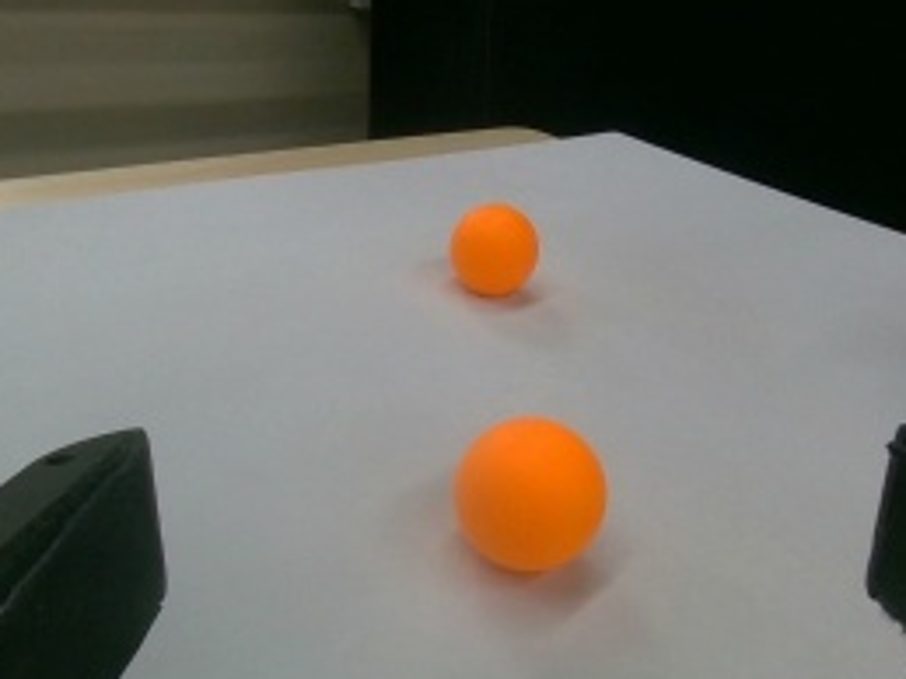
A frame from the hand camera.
### Let me know the depth of the orange ball at pixel column 533, row 481.
The camera is 18.4 cm from the orange ball at pixel column 533, row 481.

### Give your best guess for how wide the orange ball at pixel column 533, row 481 is.
I'd estimate 3.8 cm.

